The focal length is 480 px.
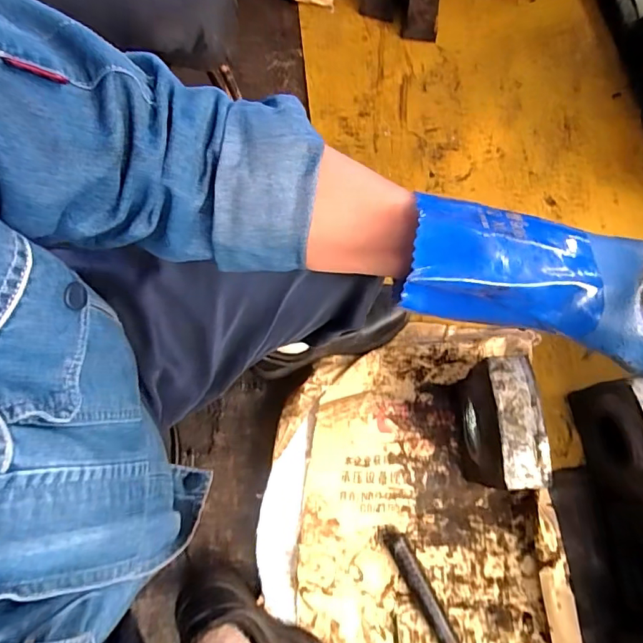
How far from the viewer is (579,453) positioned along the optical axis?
0.72m

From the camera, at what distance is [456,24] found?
90.7cm

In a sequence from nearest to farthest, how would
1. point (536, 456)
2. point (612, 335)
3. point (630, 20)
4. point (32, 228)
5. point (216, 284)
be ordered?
point (32, 228) < point (612, 335) < point (216, 284) < point (536, 456) < point (630, 20)

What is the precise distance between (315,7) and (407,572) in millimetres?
1057

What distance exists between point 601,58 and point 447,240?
86.5cm

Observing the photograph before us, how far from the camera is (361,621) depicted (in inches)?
27.71

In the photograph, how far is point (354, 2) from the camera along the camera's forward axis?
94.2 cm

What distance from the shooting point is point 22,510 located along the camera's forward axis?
0.25 meters

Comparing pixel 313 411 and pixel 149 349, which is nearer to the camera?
pixel 149 349

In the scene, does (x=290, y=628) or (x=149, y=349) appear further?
(x=290, y=628)

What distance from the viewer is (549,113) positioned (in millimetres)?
831

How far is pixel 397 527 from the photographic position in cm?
72.3

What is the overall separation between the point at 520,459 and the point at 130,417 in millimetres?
436

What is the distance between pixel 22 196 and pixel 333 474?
583 mm

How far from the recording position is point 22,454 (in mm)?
244

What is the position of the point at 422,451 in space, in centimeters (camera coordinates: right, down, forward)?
(15.6, 18.2, 72.8)

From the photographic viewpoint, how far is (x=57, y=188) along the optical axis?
232mm

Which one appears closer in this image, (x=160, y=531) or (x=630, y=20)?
(x=160, y=531)

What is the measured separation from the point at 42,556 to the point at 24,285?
12.4 centimetres

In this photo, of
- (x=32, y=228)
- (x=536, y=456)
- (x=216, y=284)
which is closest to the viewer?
(x=32, y=228)

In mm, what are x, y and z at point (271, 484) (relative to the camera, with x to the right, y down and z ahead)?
(-60, 213, 713)

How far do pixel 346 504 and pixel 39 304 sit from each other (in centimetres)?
56.3

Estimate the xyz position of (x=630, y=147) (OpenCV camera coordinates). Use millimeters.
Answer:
(581, -328, 796)
